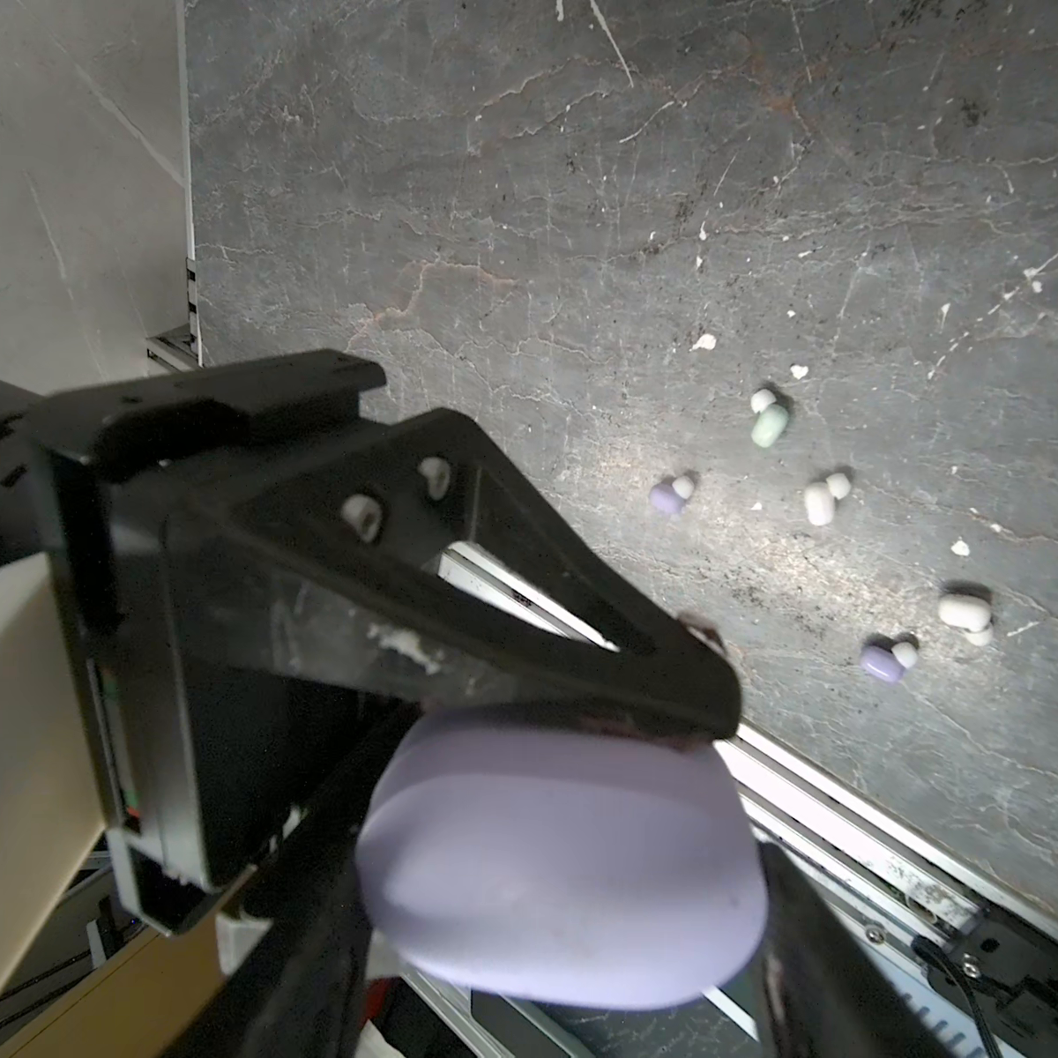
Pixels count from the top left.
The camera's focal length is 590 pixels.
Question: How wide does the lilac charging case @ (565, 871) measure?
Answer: Approx. 0.037 m

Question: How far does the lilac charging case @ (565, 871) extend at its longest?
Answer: Approx. 0.058 m

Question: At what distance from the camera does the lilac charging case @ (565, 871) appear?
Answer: Approx. 0.081 m

